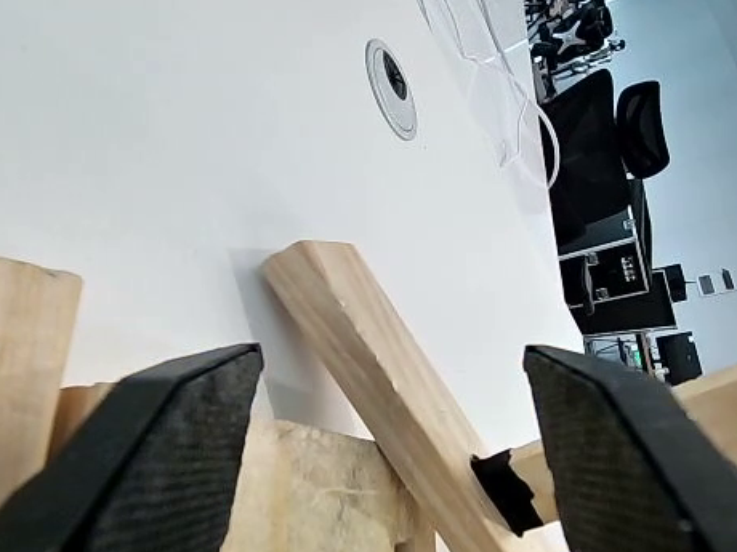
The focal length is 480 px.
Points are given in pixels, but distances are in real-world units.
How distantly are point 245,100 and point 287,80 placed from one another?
0.036 meters

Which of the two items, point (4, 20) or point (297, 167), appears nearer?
point (4, 20)

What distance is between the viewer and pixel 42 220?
0.361 ft

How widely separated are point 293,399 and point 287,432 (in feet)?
0.130

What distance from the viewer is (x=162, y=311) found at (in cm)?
12.8

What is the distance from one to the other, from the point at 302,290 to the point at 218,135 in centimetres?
5.8

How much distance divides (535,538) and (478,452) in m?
0.037

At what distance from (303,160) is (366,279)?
0.068m

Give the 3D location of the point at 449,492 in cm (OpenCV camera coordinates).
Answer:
(2.6, 6.9, 14.8)

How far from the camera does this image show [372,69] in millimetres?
294

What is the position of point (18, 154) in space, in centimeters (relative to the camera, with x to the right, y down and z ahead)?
(-7.5, -2.6, 11.0)

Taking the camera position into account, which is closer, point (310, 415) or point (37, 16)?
point (37, 16)

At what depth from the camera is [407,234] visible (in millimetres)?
280

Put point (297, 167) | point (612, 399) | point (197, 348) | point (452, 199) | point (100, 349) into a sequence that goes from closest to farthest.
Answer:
point (612, 399) → point (100, 349) → point (197, 348) → point (297, 167) → point (452, 199)

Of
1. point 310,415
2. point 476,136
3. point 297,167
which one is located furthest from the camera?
point 476,136

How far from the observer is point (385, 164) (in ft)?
0.911

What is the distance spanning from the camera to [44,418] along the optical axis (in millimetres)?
83

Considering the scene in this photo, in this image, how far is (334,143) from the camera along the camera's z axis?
0.233m

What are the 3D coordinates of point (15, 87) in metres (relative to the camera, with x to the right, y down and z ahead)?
(-0.077, -0.041, 0.114)

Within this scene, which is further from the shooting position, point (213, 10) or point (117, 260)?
point (213, 10)

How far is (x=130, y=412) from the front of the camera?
6.3 centimetres

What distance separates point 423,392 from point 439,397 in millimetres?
10

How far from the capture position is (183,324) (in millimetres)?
133
